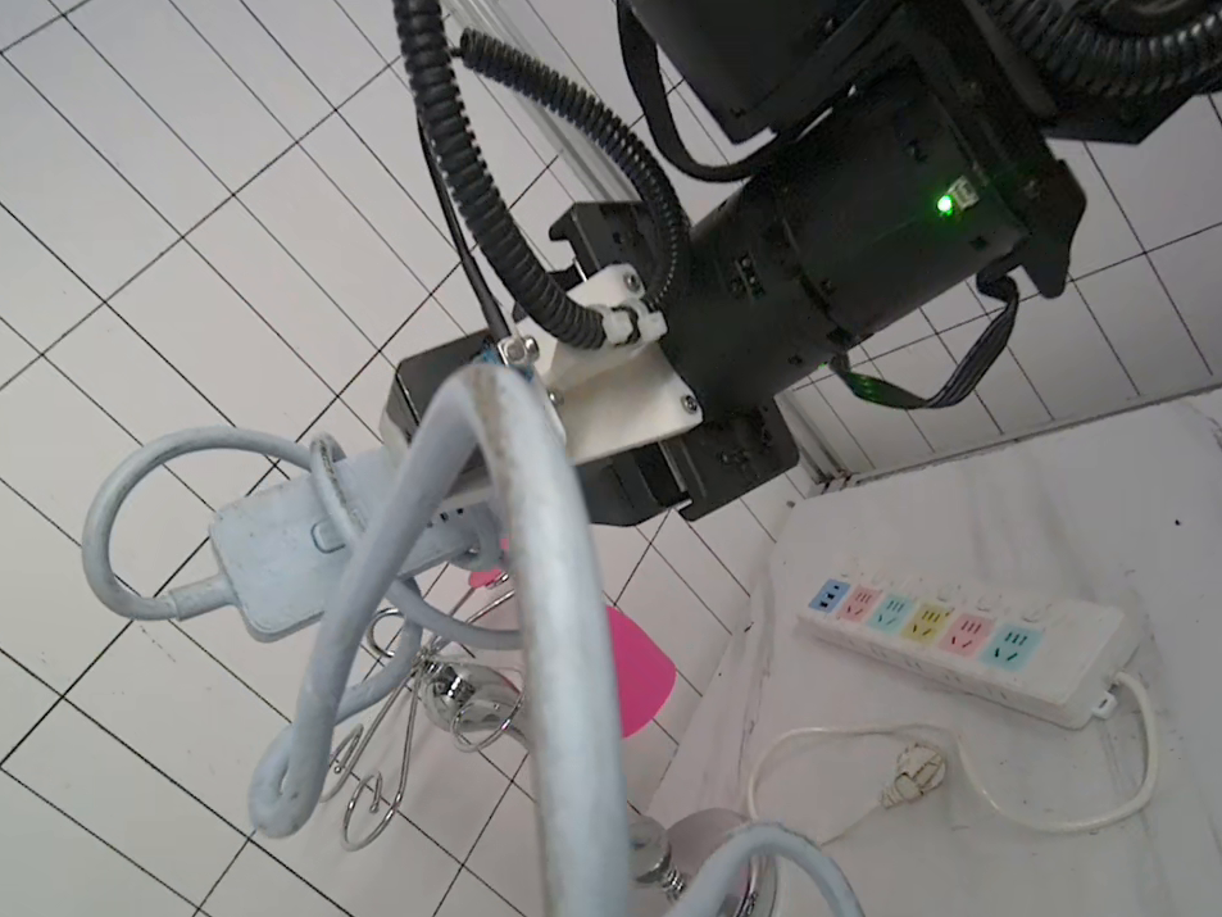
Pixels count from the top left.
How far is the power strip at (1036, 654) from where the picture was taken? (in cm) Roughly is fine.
~58 cm.
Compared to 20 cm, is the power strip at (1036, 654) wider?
Nope.
